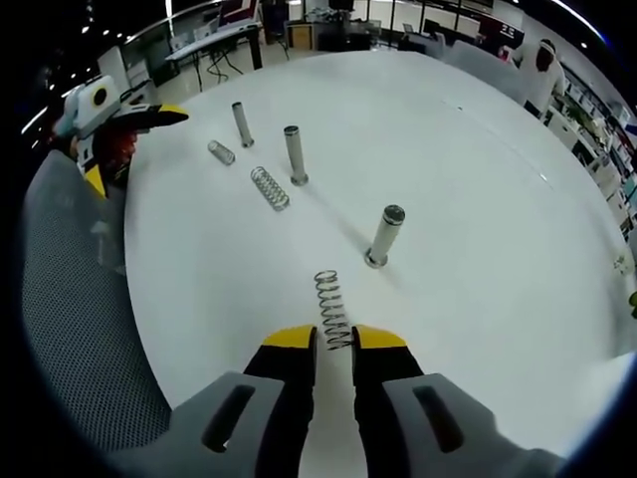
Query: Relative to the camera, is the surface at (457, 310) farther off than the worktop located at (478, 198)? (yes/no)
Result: No
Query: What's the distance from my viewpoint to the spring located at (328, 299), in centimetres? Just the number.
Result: 14.0
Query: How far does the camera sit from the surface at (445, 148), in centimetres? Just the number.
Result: 22.9
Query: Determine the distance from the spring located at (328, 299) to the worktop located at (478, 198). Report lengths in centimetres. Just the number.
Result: 19.1
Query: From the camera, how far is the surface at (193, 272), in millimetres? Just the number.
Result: 150
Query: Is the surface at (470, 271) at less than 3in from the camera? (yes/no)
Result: No
